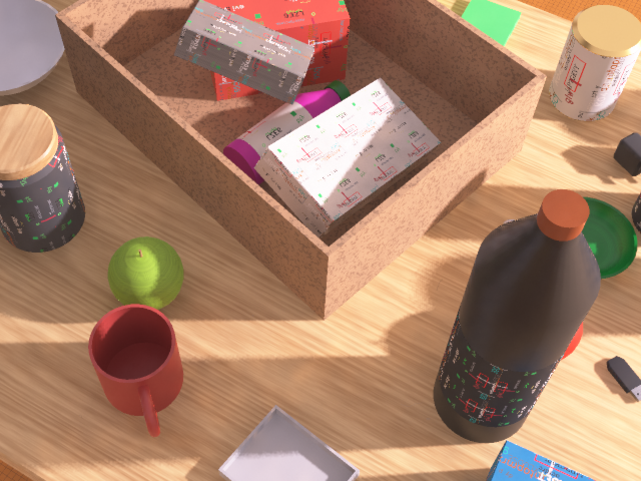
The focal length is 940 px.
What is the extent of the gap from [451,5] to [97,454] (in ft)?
2.207

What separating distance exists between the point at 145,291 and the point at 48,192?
0.427 ft

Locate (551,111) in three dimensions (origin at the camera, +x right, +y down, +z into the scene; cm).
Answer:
(25.7, -14.4, 105.8)

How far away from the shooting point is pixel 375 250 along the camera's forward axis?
88.5 centimetres

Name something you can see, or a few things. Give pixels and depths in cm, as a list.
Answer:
- USB stick (626, 378): 87.9 cm
- can (596, 62): 97.1 cm
- mug (137, 355): 87.9 cm
- bottle (517, 319): 65.4 cm

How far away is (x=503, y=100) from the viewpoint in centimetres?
98.5

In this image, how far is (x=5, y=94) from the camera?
1016mm

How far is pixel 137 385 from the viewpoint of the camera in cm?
79.4

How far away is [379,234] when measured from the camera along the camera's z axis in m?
0.867

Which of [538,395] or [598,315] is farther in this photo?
[598,315]

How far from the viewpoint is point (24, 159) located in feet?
2.727

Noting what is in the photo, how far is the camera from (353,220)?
3.178ft

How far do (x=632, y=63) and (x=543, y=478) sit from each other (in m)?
0.459

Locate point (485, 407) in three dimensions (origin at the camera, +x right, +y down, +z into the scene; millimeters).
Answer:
(136, 138, 783)

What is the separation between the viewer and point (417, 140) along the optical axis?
970 millimetres

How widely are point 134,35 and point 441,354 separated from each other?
0.497 metres

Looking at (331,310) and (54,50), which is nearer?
(331,310)

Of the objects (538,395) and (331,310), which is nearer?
(538,395)
